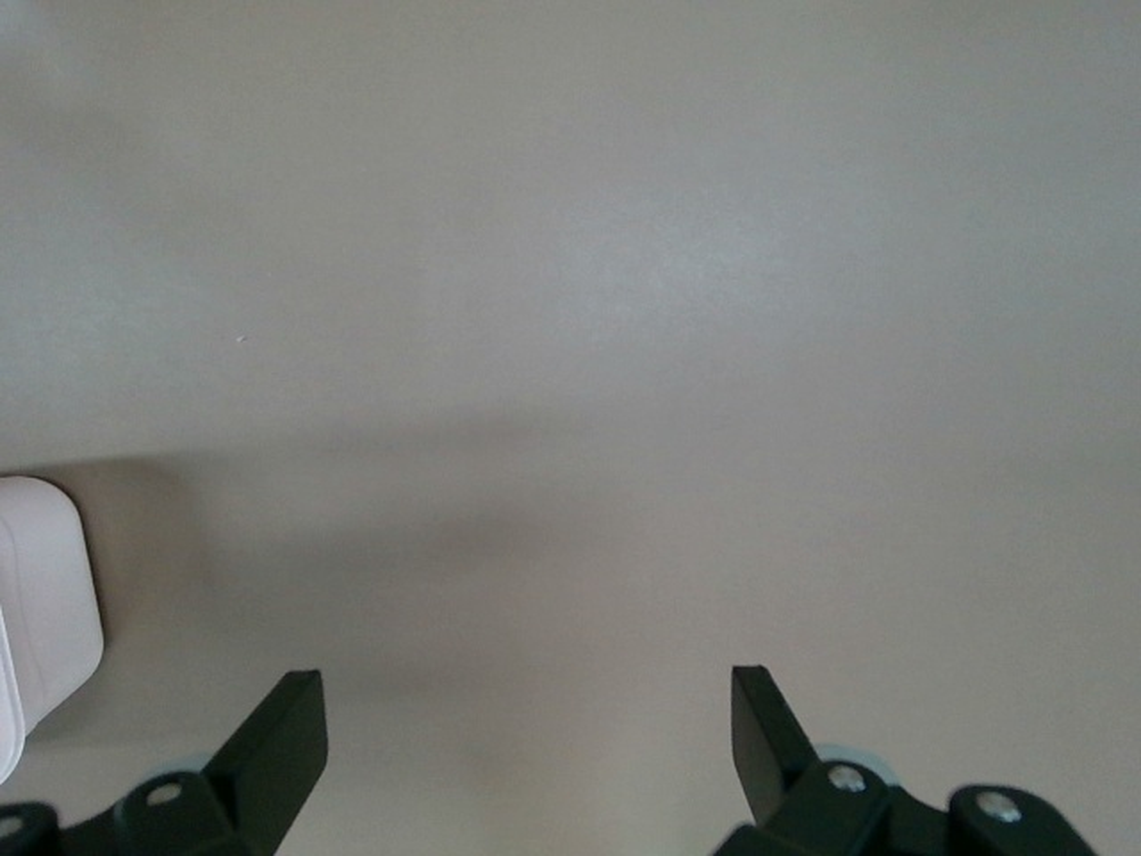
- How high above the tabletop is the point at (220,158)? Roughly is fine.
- Its height is 0 centimeters.
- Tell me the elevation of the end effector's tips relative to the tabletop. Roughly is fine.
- The drop is 44 centimeters.
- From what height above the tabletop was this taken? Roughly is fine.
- The camera is at 59 centimeters.
